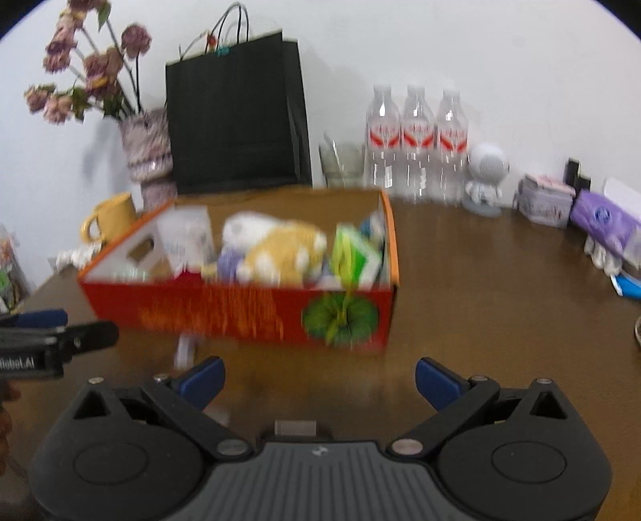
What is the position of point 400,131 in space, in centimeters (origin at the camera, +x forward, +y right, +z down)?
(46.6, 13.9, -28.1)

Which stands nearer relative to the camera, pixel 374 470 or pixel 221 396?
pixel 374 470

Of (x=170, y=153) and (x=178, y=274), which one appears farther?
(x=170, y=153)

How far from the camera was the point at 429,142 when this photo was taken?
18.12 inches

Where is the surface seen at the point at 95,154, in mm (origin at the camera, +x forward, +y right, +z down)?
(617, -664, -395)

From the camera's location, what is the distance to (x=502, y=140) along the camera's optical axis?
1.524ft

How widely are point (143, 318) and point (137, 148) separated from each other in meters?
0.428

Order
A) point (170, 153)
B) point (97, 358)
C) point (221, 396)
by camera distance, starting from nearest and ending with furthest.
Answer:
point (221, 396) < point (97, 358) < point (170, 153)

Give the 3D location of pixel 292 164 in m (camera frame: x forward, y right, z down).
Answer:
(0.467, -0.050, -0.208)

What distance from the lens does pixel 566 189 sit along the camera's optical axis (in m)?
0.418

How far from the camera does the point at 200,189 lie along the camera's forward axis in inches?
20.62

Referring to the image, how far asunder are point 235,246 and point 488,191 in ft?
1.529

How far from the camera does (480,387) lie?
0.262ft

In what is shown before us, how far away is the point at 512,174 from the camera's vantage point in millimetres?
499

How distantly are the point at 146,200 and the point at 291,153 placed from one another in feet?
1.168

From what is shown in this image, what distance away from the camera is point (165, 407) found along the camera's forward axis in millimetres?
68

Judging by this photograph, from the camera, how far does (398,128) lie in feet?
1.509

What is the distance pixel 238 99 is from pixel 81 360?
1.490 feet

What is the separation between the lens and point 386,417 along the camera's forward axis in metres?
0.195

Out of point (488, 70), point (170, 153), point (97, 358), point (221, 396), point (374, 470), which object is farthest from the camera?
point (170, 153)

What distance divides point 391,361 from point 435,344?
45mm

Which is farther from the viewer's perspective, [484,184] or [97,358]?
[484,184]

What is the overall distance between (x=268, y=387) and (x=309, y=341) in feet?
0.166
